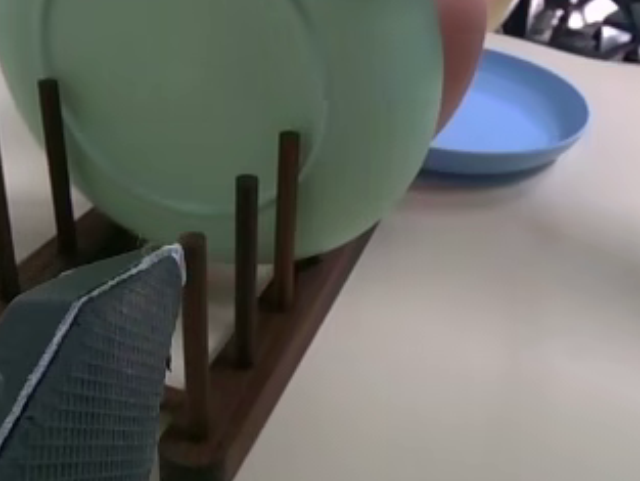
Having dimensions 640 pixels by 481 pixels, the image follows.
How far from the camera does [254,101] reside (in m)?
0.290

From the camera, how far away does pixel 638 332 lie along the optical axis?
35.2cm

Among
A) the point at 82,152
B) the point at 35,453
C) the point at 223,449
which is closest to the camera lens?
the point at 35,453

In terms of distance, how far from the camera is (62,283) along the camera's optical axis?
84 millimetres

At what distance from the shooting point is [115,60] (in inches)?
11.88

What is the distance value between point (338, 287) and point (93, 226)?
11.0 centimetres

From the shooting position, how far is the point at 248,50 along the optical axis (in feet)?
0.921

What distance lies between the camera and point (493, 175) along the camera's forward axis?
1.558ft

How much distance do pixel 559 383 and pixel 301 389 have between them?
0.102 metres

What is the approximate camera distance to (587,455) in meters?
0.288

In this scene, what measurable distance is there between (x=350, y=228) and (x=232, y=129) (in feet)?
0.200

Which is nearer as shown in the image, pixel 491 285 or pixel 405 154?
pixel 405 154

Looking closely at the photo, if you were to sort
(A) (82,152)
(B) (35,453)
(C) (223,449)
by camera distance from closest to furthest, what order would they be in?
(B) (35,453) → (C) (223,449) → (A) (82,152)

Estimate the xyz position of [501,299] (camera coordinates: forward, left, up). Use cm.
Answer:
(36.7, -8.3, -2.7)

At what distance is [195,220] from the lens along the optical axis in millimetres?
328

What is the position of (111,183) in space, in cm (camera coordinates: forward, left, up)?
(33.2, 8.3, 2.3)

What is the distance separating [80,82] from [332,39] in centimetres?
10.4

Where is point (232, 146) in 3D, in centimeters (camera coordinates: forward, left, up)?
(30.3, 3.2, 3.5)

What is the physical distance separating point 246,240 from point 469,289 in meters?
0.127

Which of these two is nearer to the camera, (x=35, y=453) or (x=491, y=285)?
(x=35, y=453)

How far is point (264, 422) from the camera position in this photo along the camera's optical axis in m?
0.292

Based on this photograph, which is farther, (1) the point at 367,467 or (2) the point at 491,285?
(2) the point at 491,285

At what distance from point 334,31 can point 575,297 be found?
0.601 ft
